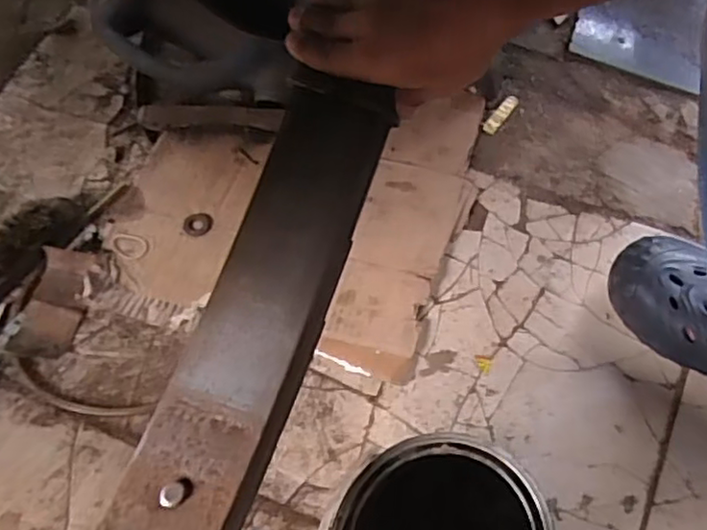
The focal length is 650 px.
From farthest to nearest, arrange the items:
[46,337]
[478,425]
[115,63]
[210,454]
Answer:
1. [115,63]
2. [46,337]
3. [478,425]
4. [210,454]

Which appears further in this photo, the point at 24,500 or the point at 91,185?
the point at 91,185

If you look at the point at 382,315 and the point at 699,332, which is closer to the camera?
the point at 699,332

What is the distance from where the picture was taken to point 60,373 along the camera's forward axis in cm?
68.9

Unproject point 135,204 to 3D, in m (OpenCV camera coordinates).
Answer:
(-0.219, -0.064, 0.739)

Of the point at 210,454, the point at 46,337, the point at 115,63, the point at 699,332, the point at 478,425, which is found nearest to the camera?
the point at 210,454

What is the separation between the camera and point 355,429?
25.13 inches

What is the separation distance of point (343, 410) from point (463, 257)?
19.9cm

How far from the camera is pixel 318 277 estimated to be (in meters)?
0.424

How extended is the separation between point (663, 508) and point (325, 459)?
314mm

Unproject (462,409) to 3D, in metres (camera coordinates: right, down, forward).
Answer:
(0.108, 0.140, 0.629)

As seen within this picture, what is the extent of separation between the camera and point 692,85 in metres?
0.738

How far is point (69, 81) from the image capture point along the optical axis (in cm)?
81.4

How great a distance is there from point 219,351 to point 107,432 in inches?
12.12

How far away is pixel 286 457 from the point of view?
0.636 meters

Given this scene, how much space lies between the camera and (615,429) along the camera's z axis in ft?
1.944

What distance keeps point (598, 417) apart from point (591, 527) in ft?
0.324

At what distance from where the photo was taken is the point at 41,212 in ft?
2.307

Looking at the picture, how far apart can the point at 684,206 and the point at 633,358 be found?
18.9 centimetres

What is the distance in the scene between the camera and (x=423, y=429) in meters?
0.627

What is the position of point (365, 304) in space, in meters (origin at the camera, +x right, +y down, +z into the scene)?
(0.016, 0.040, 0.672)

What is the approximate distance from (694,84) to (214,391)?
666mm

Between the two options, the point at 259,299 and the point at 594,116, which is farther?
the point at 594,116
